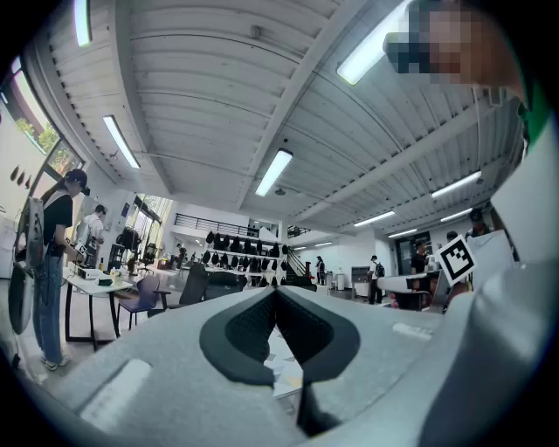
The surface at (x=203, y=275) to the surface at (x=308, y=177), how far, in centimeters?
approximately 243.5 cm
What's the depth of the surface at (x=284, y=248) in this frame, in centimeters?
approximately 343.4 cm
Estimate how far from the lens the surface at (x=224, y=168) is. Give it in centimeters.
approximately 236.7 cm
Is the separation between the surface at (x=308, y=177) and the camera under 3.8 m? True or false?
true
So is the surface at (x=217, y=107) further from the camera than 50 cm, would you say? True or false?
true
